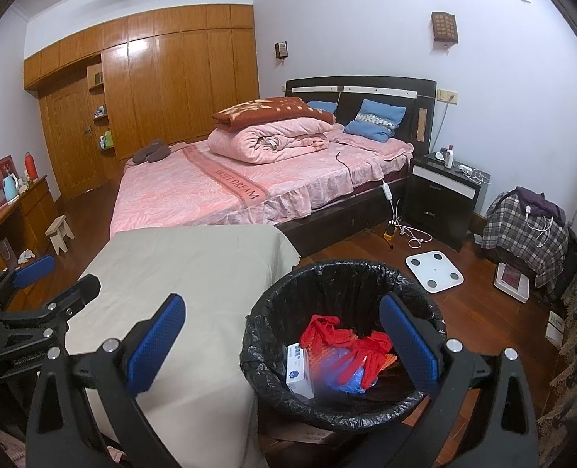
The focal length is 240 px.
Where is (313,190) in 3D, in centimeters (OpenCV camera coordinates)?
(12.5, -21.7, 116.7)

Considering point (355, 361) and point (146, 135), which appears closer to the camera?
point (355, 361)

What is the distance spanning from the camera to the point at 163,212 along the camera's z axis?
90.4cm

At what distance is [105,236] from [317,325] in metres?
2.148

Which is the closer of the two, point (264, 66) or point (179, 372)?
point (179, 372)

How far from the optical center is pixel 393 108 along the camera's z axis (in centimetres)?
151.0

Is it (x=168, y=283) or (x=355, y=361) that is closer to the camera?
(x=355, y=361)

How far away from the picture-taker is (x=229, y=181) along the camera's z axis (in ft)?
3.712

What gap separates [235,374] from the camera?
0.316m

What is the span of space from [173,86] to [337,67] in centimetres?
221.3

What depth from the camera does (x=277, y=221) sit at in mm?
1124

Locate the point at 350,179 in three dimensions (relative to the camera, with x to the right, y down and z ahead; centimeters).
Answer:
(34.6, -30.7, 127.1)

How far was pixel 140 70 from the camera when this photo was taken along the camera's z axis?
212.5cm

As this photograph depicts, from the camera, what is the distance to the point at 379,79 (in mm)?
1577

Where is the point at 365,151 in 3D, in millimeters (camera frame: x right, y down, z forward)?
(526, -558, 1473)

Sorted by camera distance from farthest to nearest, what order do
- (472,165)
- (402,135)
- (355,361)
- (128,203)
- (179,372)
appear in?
(402,135) → (472,165) → (128,203) → (355,361) → (179,372)

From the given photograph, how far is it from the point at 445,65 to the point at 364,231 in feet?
4.626

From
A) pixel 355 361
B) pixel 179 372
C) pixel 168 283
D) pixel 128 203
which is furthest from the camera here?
pixel 128 203

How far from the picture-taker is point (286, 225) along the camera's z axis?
3.786ft

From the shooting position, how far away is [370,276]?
47.0 centimetres

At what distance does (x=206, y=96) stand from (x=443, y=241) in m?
3.400

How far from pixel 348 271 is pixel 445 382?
43.8 centimetres

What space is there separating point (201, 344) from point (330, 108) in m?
2.318
